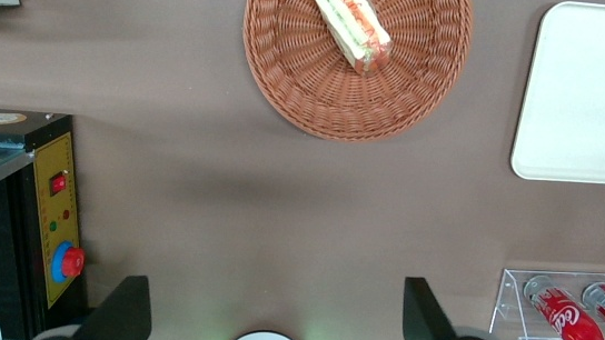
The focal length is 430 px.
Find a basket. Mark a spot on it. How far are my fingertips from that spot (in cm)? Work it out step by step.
Where the fingertips would meet: pixel (280, 283), depth: about 16.3 cm
Basket: pixel (287, 73), depth: about 60.4 cm
Forward = object depth - fingertip depth = 60.4 - 16.3 = 44.1 cm
Right of the fingertips: about -2.3 cm
Down from the fingertips: about -15.3 cm
Total distance = sqrt(forward^2 + right^2 + down^2) = sqrt(44.1^2 + (-2.3)^2 + (-15.3)^2) = 46.7 cm
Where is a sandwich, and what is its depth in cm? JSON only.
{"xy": [348, 16], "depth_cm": 50.5}
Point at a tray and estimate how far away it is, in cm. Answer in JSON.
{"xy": [598, 96], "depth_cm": 64.6}
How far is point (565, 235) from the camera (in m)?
0.714
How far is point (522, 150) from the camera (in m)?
0.666
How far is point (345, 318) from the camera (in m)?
0.742
